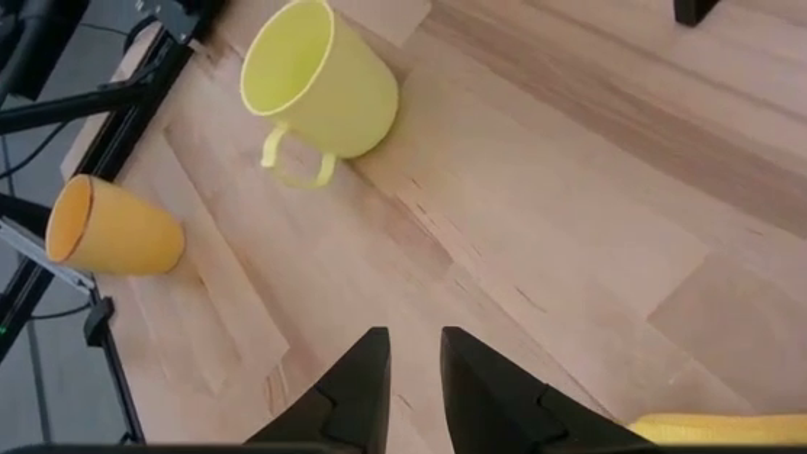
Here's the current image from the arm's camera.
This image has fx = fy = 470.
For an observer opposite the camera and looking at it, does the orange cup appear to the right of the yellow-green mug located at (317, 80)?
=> Yes
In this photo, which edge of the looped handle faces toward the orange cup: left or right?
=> Left
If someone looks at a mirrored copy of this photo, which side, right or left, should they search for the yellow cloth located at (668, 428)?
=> Left
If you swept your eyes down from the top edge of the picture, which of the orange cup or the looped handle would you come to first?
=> The looped handle
